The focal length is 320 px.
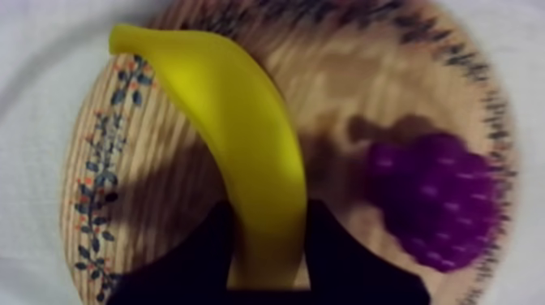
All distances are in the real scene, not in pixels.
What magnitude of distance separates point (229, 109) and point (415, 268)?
0.164 meters

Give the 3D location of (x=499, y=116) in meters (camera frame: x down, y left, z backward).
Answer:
(-0.025, -0.146, -0.174)

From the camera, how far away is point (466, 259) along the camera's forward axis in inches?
5.87

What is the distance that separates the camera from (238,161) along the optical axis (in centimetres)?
12.1

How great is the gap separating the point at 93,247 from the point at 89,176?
40mm

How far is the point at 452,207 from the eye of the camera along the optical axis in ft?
0.429

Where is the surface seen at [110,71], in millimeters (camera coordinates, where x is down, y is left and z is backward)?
(-38, 79, -127)

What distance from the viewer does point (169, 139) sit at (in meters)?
0.143

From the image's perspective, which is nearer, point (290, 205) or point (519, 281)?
point (290, 205)

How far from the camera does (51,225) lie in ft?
0.464

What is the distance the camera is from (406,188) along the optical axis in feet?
0.439

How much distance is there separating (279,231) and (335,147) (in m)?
0.059

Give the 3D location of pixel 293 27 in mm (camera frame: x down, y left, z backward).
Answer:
(-61, -6, -144)

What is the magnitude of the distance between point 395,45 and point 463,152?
0.067 meters

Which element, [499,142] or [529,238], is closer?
[499,142]

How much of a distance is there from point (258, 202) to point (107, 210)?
3.22 inches

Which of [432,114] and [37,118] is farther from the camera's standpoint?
[432,114]

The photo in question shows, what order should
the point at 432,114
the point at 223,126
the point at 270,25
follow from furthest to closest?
the point at 432,114 > the point at 270,25 > the point at 223,126

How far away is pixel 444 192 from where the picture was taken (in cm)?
13.0

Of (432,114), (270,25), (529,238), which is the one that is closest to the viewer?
(270,25)

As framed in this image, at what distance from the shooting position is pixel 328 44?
150mm

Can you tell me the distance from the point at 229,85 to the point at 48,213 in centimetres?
12.9

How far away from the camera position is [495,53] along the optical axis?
172mm
